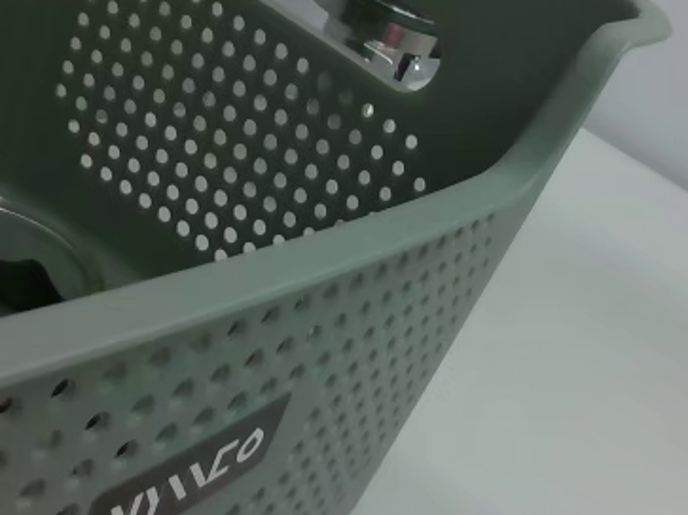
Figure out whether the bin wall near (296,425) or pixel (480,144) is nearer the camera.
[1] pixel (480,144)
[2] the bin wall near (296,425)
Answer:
[2]
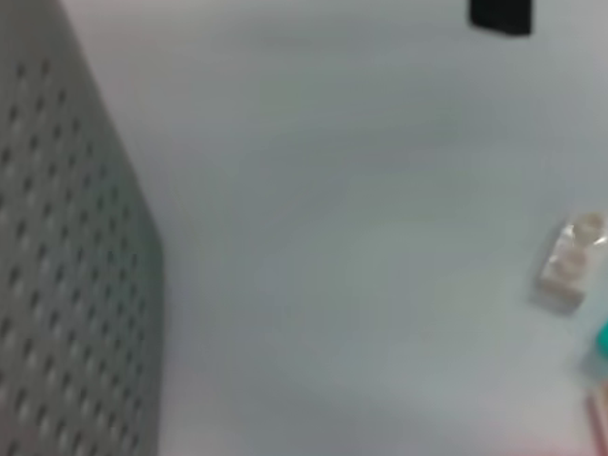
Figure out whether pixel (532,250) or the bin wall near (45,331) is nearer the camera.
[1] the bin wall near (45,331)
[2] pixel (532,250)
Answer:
[1]
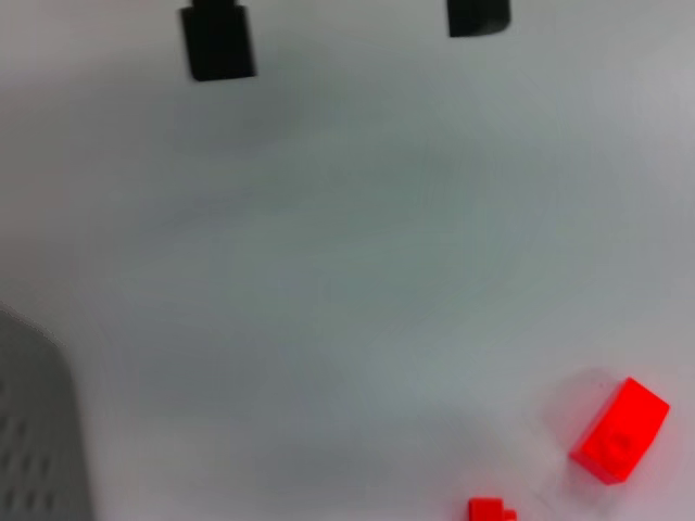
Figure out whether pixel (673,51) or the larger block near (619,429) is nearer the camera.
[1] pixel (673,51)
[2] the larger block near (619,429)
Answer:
[2]
